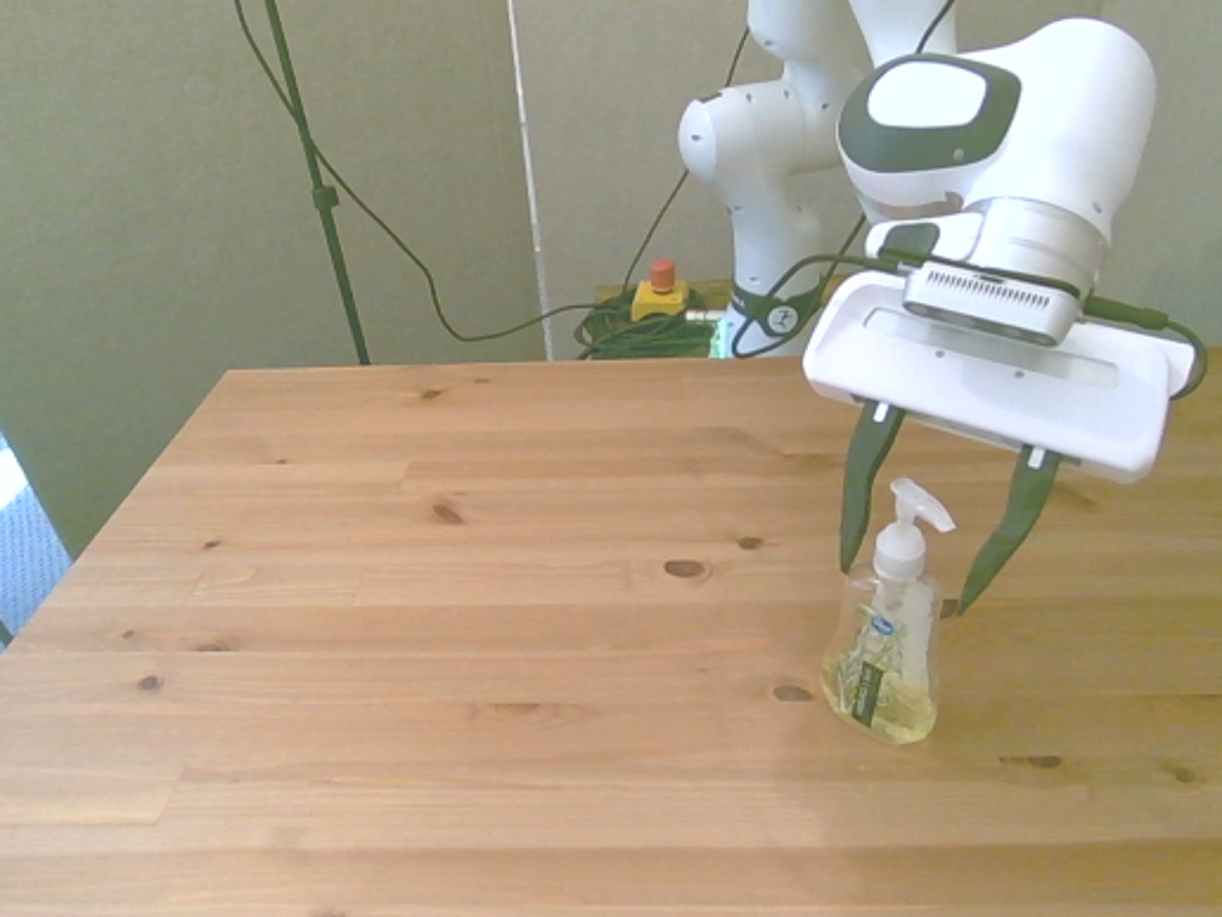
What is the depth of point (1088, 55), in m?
0.527
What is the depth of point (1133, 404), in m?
0.489
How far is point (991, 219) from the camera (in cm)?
52.4
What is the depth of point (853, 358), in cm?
55.5
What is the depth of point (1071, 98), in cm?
52.1
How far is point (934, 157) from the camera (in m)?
0.544
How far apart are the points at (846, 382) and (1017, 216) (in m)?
0.130
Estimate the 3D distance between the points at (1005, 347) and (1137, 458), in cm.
9.1
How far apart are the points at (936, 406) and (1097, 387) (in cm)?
8.3
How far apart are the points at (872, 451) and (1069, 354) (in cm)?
11.8
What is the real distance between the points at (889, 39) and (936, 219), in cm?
18.9
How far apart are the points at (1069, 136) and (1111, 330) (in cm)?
11.1
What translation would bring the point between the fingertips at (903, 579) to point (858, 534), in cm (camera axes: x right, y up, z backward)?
-2.3, 2.4, -1.1
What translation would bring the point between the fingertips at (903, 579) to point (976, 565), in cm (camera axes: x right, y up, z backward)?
3.3, 1.1, 2.3
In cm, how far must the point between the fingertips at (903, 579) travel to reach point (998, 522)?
6.1
